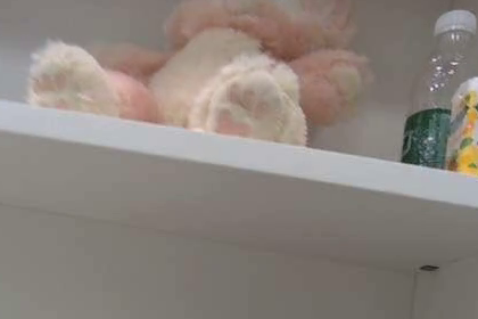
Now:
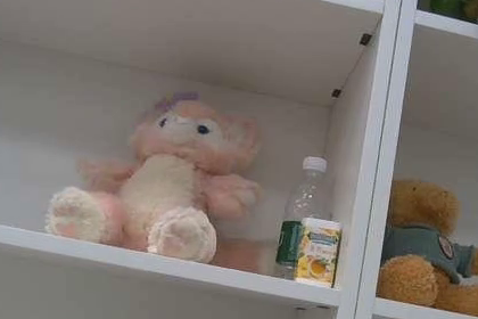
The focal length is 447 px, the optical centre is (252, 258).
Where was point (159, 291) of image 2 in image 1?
[211, 249]
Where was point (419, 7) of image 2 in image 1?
out of view
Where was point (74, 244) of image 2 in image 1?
[56, 116]
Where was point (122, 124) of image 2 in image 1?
[156, 23]
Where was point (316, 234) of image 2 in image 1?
out of view
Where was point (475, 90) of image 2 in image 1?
out of view
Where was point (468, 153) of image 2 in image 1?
out of view
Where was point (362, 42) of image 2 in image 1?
out of view
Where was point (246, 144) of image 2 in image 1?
[336, 19]
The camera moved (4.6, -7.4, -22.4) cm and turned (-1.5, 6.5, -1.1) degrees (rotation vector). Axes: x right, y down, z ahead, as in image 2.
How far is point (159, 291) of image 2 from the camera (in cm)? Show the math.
In image 1: (211, 249)
Lens distortion: small
Corrected for the turn = (211, 249) rotated by (1.5, -6.5, 1.1) degrees = (159, 236)
Shift in y = 236 - 291 = -55 px
Pixels from centre = 236 - 258 = -22 px
Depth = (focal length * move down - pixels from centre * move ahead) / shift = (447 * (-7.4) - (-22) * (-22.4)) / (-55) = (-3307.8 - 492.8) / (-55) = -3800.6 / (-55) = 69.1 cm
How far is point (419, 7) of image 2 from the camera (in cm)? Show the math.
In image 1: out of view, so can't triangulate
Depth ~ 74.0 cm
